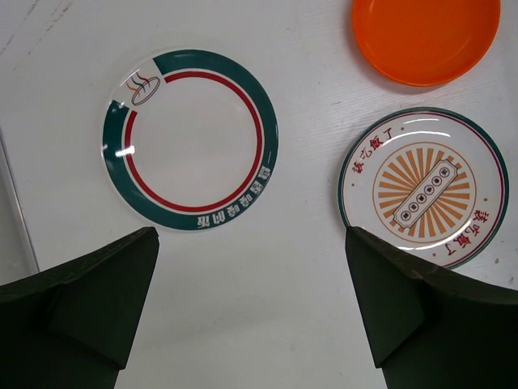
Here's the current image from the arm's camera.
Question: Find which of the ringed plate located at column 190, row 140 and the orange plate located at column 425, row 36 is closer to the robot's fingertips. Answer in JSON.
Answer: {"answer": "ringed plate"}

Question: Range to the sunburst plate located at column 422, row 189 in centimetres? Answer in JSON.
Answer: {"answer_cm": 35.0}

